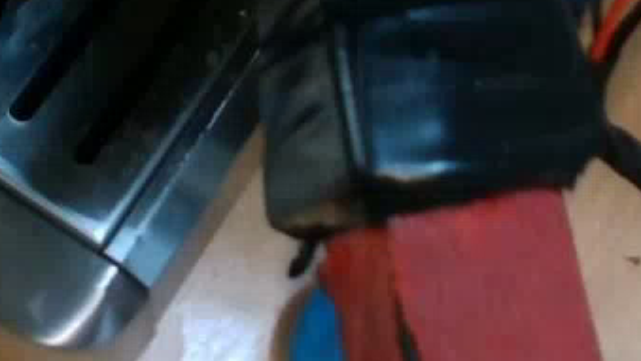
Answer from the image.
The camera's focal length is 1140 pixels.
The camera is 0.289 metres above the table.
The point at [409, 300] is 0.190 metres above the table.
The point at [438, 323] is 0.190 metres above the table.
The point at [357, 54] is 0.191 metres above the table.
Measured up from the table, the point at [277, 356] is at 0.000 metres.
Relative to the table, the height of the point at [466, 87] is 0.193 metres.
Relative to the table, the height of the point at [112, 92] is 0.057 metres.
